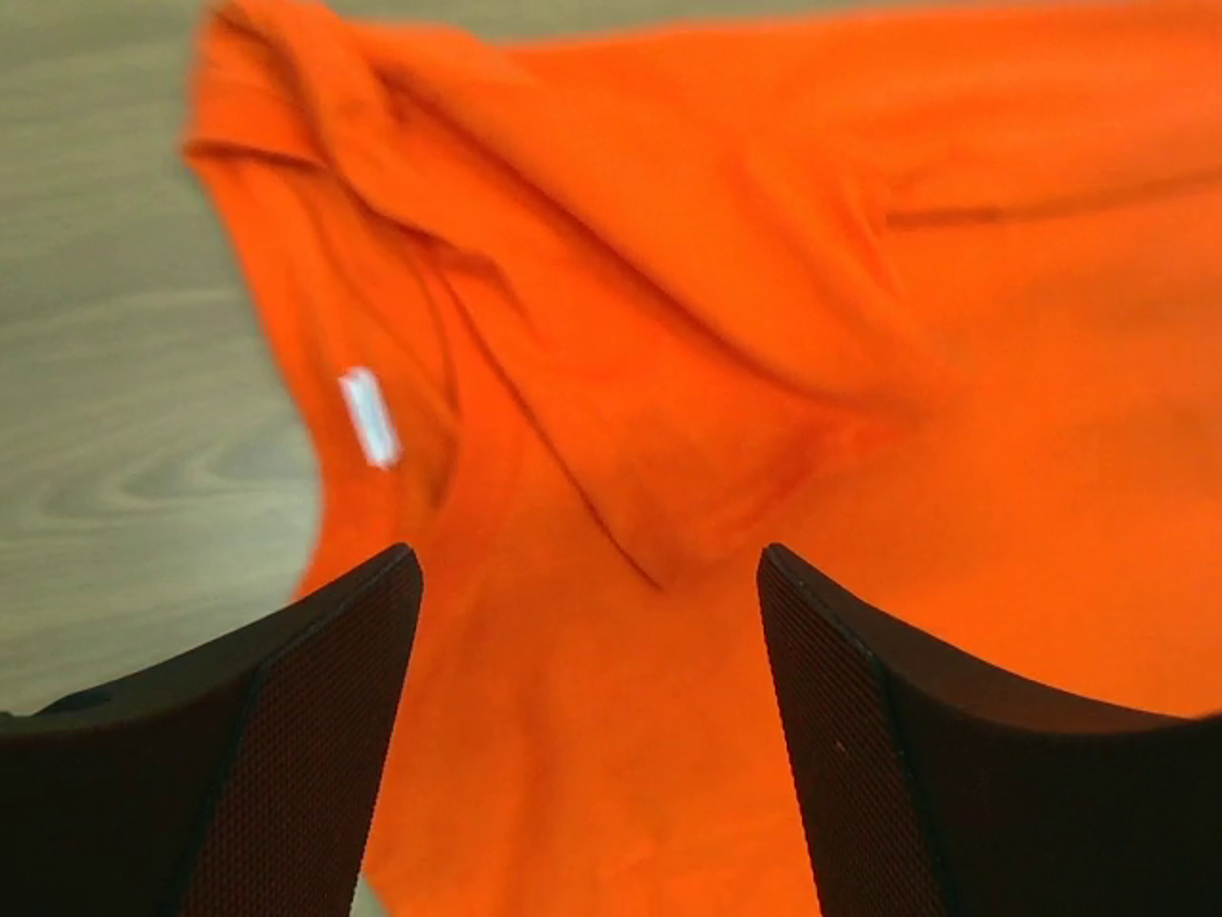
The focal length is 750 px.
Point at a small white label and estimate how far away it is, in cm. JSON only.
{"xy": [358, 383], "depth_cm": 21.6}
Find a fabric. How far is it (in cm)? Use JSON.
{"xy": [854, 287], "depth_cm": 26.7}
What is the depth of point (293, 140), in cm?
24.0
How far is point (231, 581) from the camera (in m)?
0.241
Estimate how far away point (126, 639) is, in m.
0.235
